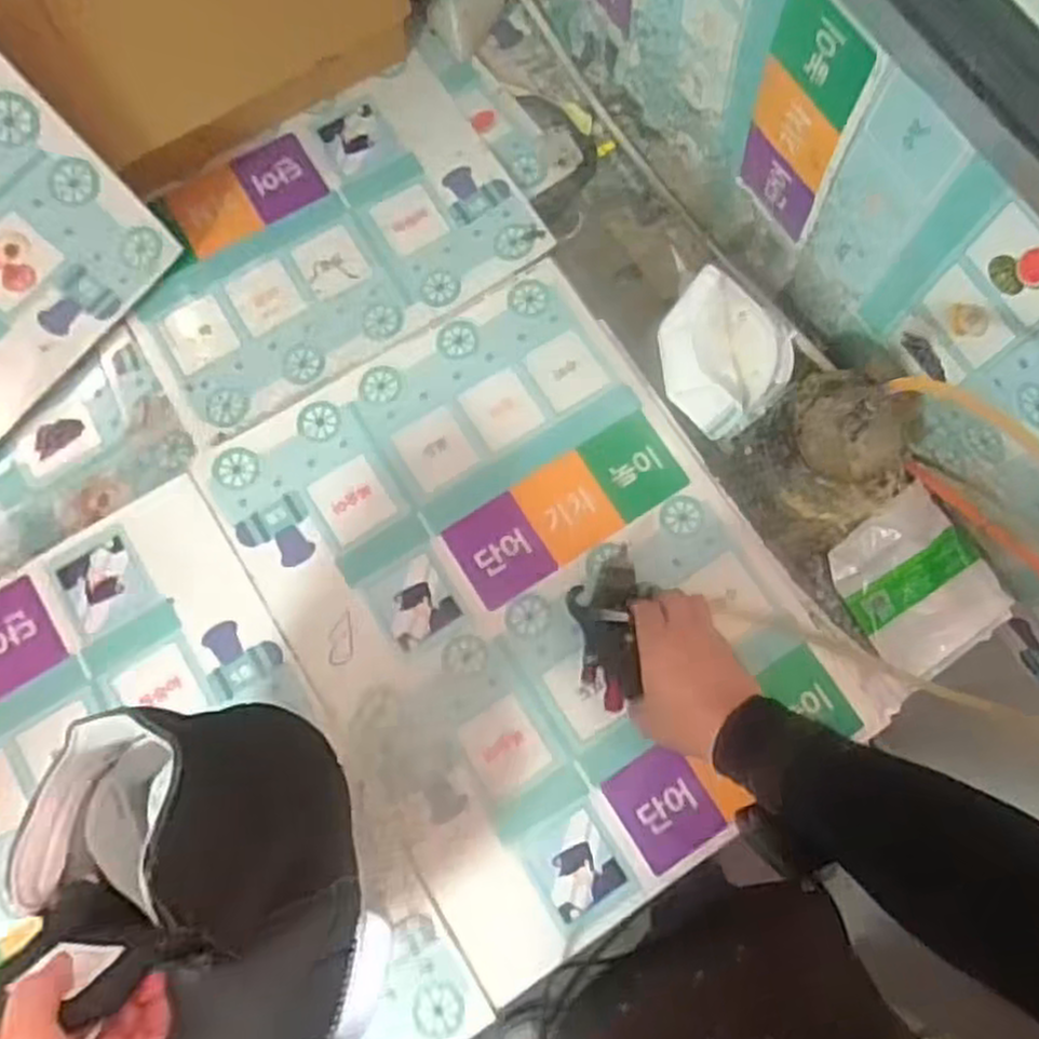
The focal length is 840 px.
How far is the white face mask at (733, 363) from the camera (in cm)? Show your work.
Opposite edges: (667, 313), (772, 403)
True size ≈ 12.7 cm
Size in the image = √((772 - 667)² + (403 - 313)²) = 138 px
Distance = focal length · true size / size in the image = 840 · 12.7 / 138 = 77.3 cm
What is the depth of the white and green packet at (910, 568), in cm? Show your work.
Opposite edges: (868, 519), (964, 654)
True size ≈ 14.8 cm
Size in the image = √((964 - 868)² + (654 - 519)²) = 166 px
Distance = focal length · true size / size in the image = 840 · 14.8 / 166 = 74.9 cm
